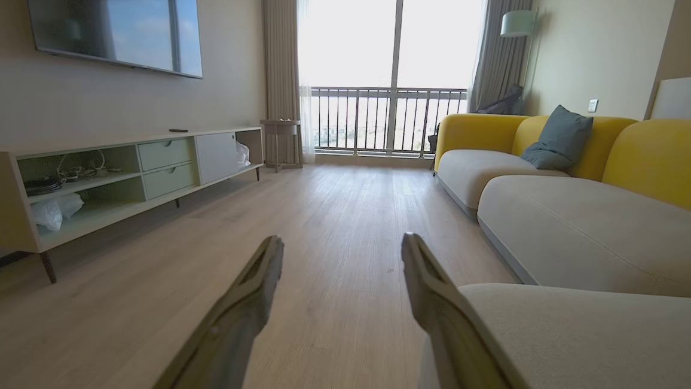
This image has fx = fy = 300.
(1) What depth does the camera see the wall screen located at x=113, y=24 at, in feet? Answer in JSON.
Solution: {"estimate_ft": 4.8}
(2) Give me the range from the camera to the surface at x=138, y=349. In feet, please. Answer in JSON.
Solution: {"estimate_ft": 2.6}
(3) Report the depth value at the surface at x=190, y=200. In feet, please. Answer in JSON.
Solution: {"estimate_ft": 6.7}
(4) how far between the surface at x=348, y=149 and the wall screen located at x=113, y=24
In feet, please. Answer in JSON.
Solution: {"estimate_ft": 8.1}
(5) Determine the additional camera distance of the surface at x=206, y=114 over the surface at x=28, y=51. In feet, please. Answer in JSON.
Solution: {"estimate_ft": 3.9}
